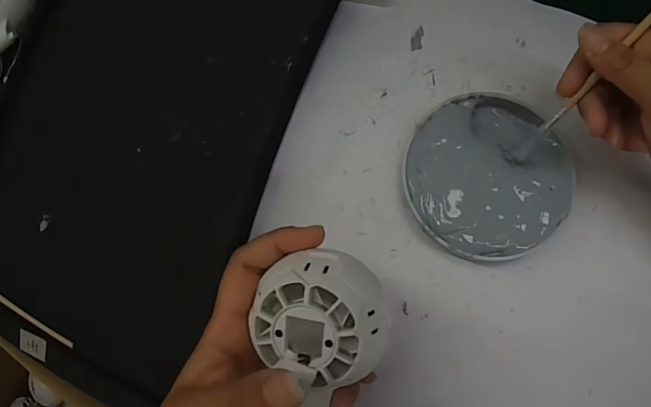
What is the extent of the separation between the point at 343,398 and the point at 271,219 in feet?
0.388

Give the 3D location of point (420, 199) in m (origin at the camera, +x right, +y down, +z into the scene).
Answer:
(0.052, -0.002, 0.251)

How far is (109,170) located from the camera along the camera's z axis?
11.25 inches

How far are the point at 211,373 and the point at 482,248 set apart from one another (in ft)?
0.507

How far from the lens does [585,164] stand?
0.832 ft

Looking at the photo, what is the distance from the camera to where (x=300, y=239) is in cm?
20.3

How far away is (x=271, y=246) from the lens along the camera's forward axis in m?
0.204

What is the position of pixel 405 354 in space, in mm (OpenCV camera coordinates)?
(44, 86, 248)

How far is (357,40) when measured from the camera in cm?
29.9

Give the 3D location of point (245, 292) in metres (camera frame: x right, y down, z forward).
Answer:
(-0.036, 0.039, 0.201)

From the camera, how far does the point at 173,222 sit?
0.257 m

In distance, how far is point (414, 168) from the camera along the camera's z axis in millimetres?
257

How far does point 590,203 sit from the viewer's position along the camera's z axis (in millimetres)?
249

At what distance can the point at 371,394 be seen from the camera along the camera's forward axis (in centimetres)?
24.8

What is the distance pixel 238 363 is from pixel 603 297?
210mm
